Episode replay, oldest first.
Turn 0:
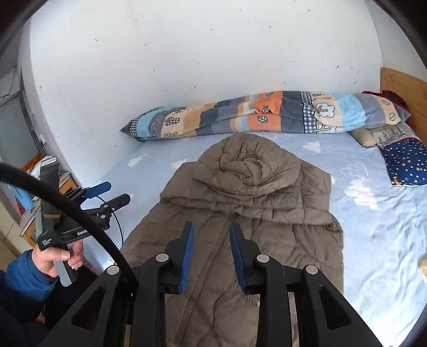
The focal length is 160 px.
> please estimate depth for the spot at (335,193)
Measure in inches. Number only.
14.7
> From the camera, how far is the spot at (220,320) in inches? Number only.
7.9
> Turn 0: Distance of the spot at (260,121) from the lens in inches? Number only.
29.6
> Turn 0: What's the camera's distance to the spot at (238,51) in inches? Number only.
35.0
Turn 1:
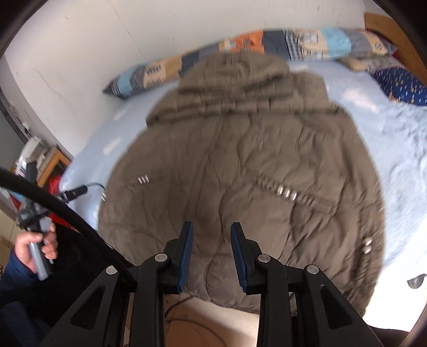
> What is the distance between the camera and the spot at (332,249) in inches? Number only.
4.9
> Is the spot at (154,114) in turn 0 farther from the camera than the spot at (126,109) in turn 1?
yes
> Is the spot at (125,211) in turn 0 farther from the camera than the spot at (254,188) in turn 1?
yes
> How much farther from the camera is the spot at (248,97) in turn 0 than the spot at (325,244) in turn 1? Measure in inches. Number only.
35.2
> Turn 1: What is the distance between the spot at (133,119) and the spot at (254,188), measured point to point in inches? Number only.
25.3
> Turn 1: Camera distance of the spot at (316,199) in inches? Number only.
6.0
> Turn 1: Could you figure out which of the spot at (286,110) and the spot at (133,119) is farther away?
spot at (133,119)
